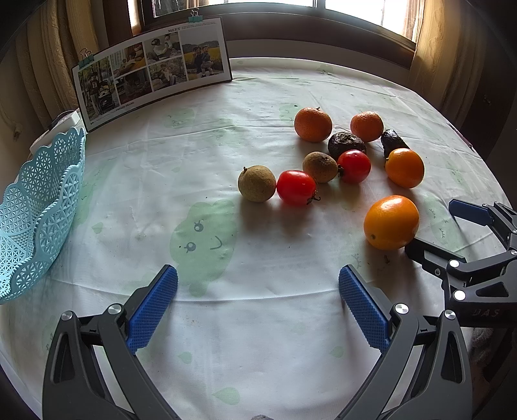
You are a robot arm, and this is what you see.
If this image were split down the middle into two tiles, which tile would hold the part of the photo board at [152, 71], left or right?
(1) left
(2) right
(1) left

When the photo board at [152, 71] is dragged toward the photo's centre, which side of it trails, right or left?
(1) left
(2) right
(1) left

